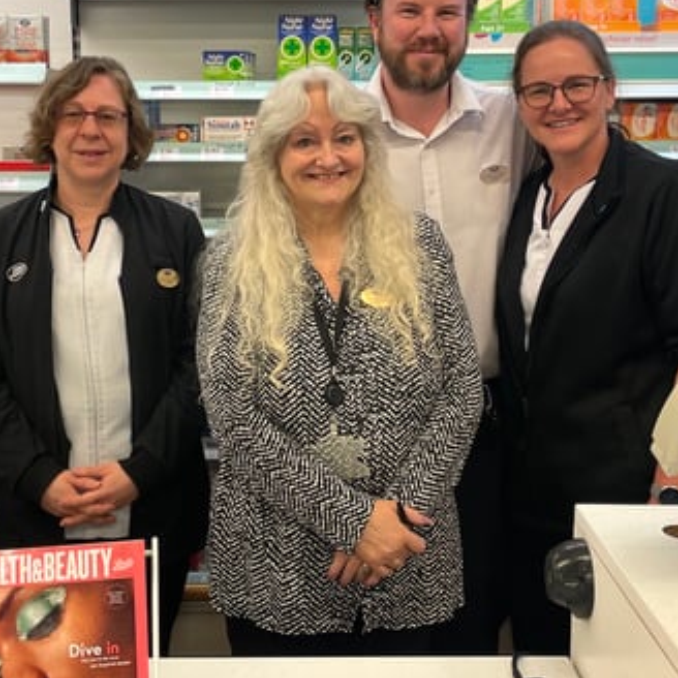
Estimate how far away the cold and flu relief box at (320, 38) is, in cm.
341.8
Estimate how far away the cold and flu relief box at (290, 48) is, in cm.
342.4
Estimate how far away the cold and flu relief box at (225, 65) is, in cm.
346.0
